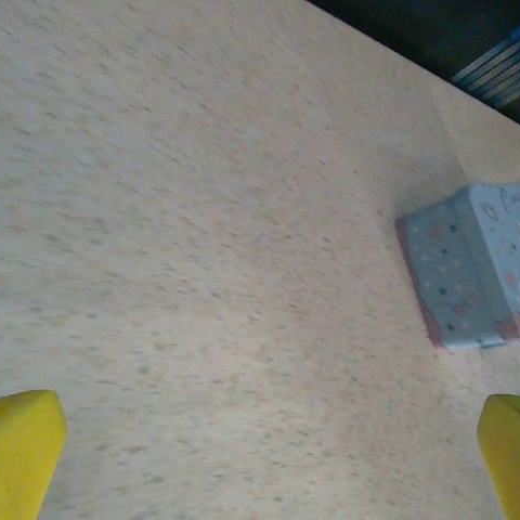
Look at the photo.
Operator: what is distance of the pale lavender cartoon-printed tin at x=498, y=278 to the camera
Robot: 12.3 in
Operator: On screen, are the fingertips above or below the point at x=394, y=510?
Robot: above
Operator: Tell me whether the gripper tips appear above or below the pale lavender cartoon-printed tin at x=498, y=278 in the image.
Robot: below
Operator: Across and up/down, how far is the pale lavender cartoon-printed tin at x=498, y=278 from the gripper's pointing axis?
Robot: right: 6.7 in; down: 3.2 in
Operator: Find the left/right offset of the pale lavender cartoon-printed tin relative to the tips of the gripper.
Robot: right: 6.7 in
